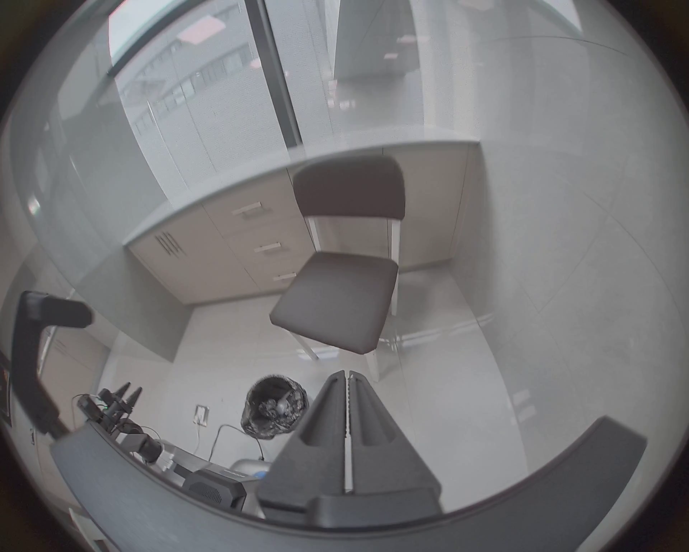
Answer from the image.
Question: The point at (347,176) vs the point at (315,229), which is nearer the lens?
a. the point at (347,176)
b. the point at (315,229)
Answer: a

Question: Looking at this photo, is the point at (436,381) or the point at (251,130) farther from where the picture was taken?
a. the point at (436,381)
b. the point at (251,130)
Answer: b

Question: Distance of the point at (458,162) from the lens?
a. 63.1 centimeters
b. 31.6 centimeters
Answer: a

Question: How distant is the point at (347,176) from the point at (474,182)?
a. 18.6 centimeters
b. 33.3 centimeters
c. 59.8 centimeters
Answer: c

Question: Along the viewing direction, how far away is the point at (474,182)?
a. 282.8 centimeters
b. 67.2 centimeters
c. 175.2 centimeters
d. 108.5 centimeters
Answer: b

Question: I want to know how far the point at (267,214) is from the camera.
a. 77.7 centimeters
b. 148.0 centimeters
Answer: a

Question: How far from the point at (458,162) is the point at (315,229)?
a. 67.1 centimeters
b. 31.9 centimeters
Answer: a

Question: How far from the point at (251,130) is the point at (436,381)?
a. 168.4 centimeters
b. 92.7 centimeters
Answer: a

